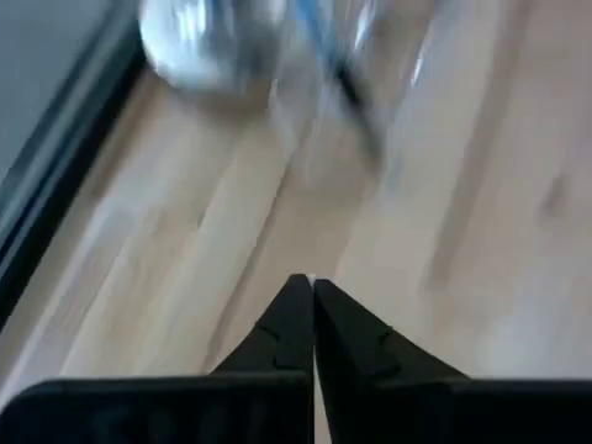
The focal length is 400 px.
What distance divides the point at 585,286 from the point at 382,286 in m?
0.094

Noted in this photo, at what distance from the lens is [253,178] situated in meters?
0.245

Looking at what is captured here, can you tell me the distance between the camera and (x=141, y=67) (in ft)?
0.930

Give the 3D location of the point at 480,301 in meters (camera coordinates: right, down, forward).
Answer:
(0.091, 0.039, 0.199)

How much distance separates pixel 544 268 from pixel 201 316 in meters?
0.179

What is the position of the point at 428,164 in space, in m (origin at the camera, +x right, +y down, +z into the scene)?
(0.074, -0.032, 0.228)

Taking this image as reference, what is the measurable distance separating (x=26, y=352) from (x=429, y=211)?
252mm

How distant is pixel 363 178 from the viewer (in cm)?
22.9

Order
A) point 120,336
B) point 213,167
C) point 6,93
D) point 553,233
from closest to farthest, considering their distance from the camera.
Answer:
point 553,233, point 120,336, point 213,167, point 6,93

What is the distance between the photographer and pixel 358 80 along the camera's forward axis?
248 millimetres

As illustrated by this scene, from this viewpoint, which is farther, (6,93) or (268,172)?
(6,93)

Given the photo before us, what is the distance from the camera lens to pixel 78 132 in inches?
10.27

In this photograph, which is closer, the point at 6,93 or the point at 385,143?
the point at 385,143

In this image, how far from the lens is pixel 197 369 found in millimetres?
213

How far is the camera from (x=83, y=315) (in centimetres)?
23.5

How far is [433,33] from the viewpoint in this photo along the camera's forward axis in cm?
25.0

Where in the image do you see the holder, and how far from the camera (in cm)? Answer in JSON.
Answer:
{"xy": [312, 290], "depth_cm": 9.5}
